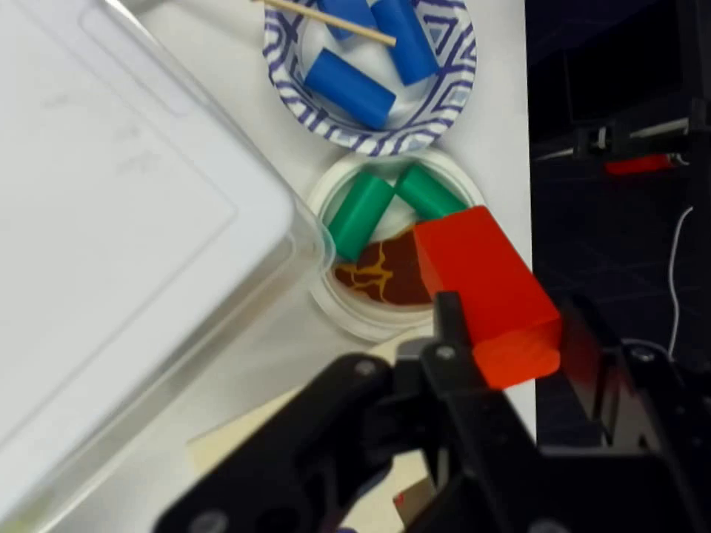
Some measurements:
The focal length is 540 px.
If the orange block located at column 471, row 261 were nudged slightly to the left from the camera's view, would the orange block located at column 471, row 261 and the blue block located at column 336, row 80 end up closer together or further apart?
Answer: Closer together.
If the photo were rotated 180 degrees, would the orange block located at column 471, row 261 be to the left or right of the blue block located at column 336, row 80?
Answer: Left.
